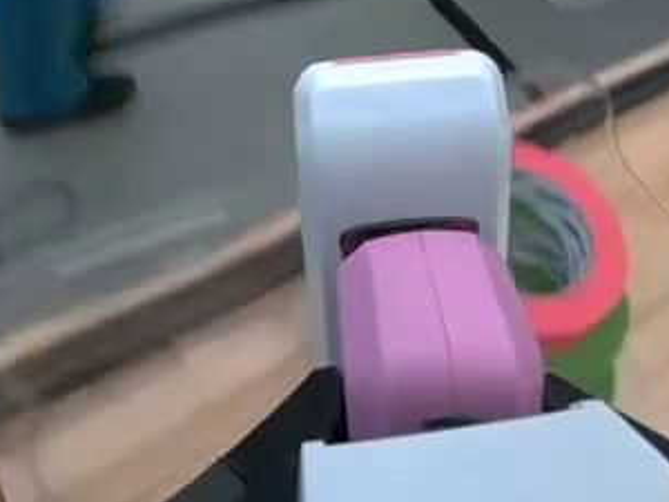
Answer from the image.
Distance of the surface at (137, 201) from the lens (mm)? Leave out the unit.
1482
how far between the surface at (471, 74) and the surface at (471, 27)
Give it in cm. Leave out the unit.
206.4
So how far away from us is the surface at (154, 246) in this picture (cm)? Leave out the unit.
29.6
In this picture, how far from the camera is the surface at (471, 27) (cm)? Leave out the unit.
203.4
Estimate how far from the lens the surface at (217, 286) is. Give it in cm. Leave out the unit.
36.9
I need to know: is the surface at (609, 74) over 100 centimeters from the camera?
no
